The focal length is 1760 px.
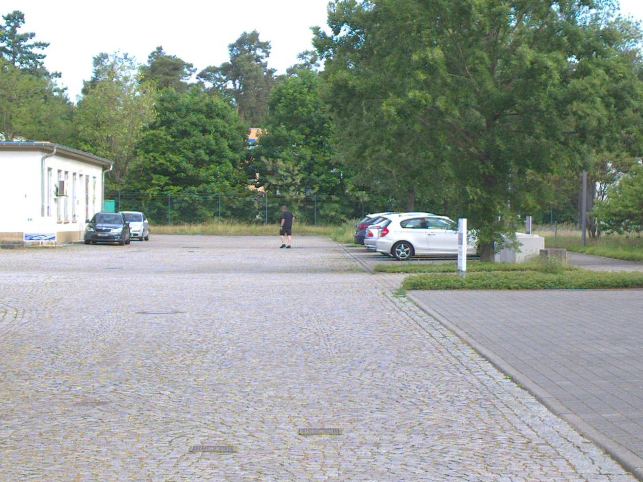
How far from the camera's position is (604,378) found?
16.7m

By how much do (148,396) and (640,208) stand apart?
45.5 m

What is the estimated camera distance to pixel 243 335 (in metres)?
22.4

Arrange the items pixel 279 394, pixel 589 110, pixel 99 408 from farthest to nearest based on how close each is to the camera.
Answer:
1. pixel 589 110
2. pixel 279 394
3. pixel 99 408

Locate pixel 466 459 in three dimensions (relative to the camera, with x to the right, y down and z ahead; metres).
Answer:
(0.94, 1.40, 11.38)

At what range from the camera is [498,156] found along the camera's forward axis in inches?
1762

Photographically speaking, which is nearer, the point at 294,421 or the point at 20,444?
the point at 20,444

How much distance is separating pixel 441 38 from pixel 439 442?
1194 inches

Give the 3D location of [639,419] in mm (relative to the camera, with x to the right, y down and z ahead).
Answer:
(2455, 1370, 13625)

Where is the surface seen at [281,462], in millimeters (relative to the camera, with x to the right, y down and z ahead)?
(-256, 1405, 11251)

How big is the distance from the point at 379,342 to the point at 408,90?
75.3 feet

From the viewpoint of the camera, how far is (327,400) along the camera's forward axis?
48.3 feet

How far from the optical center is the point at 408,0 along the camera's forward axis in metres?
43.9

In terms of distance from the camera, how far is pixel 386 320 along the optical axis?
2598 cm

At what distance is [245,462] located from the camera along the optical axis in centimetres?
1130

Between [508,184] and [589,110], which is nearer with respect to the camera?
[589,110]

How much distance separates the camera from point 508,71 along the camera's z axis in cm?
4491

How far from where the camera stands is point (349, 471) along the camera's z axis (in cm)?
1083

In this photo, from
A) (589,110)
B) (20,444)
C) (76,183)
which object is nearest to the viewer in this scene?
(20,444)

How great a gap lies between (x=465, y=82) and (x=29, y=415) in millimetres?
29746

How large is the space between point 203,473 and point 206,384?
5.39 m

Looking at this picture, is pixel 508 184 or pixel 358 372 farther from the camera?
pixel 508 184

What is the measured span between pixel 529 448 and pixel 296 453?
65.3 inches
